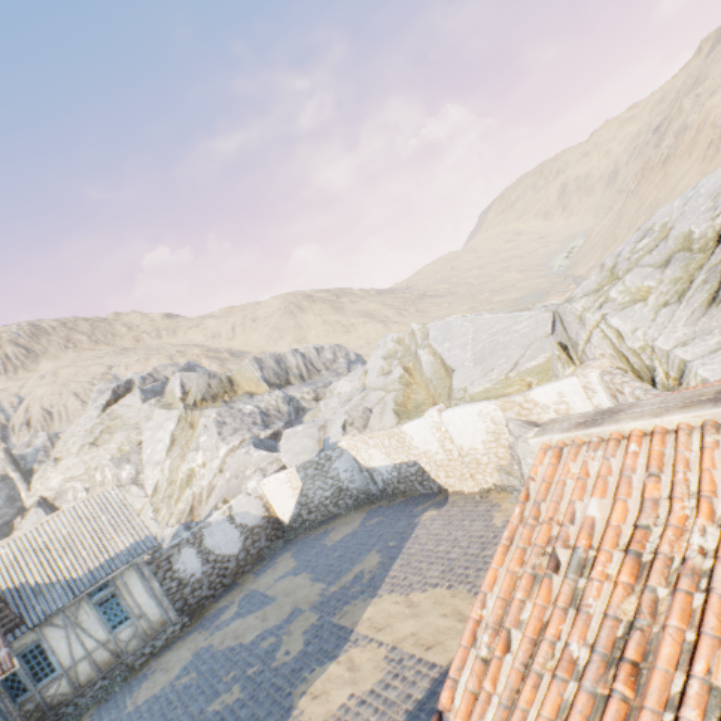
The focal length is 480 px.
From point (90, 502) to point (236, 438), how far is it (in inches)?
508

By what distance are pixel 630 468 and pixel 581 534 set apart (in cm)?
64

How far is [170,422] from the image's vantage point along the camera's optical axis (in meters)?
42.4

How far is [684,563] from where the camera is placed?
261 cm

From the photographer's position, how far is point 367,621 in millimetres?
12222

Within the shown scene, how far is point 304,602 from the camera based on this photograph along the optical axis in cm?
1545

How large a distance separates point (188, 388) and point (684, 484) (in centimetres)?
4410

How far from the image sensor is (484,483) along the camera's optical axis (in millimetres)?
16024

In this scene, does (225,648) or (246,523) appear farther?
(246,523)

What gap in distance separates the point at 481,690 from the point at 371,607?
10768 millimetres

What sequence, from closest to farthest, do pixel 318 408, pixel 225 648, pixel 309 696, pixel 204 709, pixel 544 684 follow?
pixel 544 684, pixel 309 696, pixel 204 709, pixel 225 648, pixel 318 408

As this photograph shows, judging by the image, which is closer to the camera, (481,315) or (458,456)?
(458,456)

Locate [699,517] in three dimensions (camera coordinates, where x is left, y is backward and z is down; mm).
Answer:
(-2093, -2742, 968)

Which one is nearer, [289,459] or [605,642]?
[605,642]

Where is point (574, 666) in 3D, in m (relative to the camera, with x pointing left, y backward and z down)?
(-1.29, -2.72, 1.84)

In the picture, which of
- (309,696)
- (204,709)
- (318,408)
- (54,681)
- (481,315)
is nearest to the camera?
(309,696)

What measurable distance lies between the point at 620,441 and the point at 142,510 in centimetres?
4349

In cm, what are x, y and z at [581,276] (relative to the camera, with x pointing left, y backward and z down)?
(-3442, -7123, -1298)

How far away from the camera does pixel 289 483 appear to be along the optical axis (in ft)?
77.4

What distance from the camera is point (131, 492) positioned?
137 ft

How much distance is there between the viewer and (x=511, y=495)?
1456 centimetres

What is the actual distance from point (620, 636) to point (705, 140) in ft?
260

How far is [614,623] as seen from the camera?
270 cm
